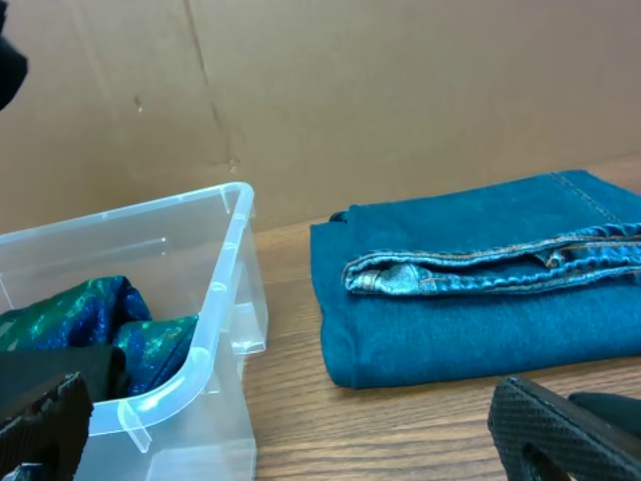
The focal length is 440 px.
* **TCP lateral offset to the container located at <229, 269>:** 4 centimeters left
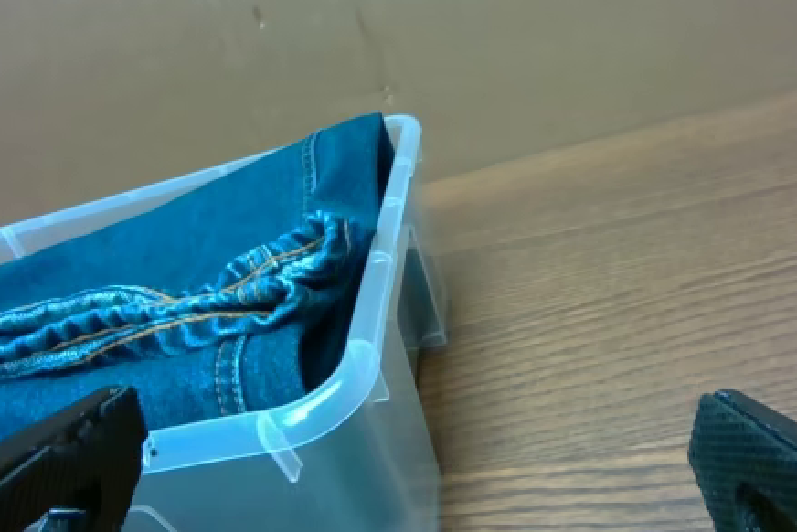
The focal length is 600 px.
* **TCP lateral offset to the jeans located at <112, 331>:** 13 centimeters left
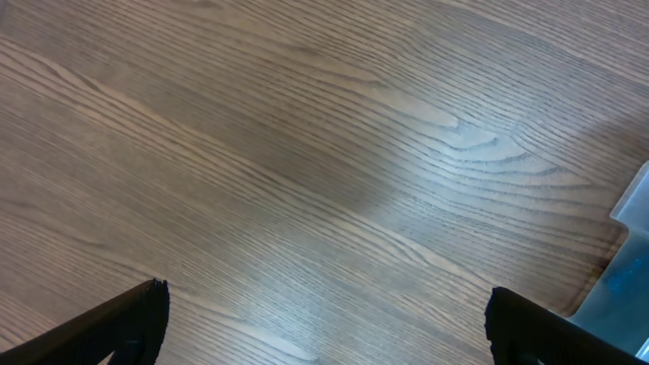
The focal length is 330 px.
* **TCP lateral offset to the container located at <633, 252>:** 28 centimeters right
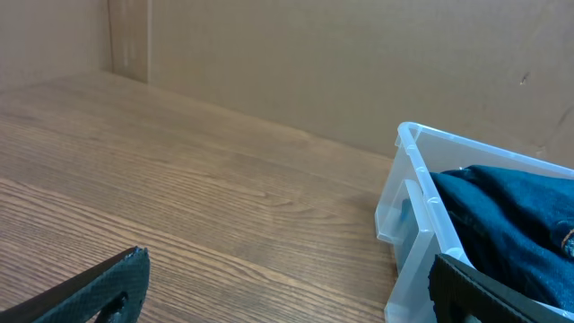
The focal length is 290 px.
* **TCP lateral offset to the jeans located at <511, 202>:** 21 centimeters right
